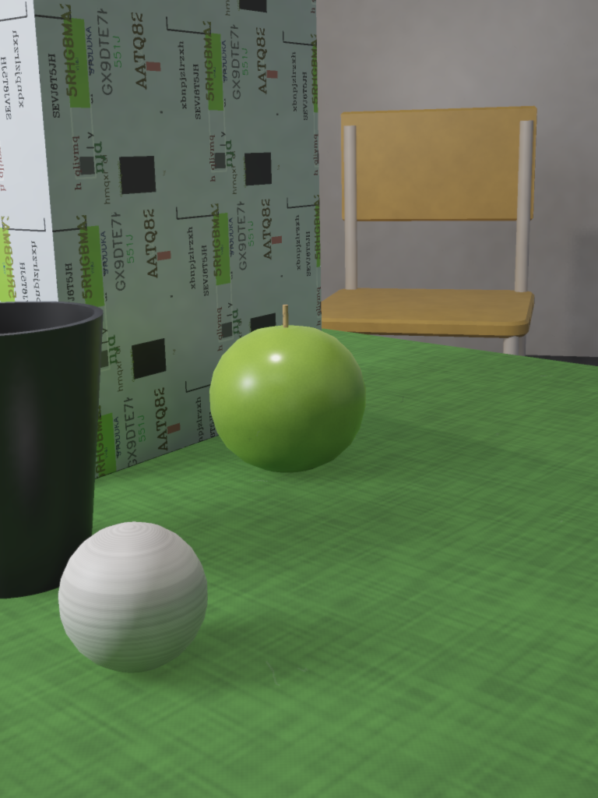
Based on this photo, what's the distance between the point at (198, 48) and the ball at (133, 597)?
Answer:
30.1 cm
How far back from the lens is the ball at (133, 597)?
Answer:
26.6 cm
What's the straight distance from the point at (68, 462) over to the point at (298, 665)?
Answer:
10.5 cm
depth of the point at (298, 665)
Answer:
28.9 cm
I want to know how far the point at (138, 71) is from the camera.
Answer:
44.3 cm
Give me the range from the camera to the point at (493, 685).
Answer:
27.6 cm
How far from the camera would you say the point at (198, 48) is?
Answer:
47.1 cm
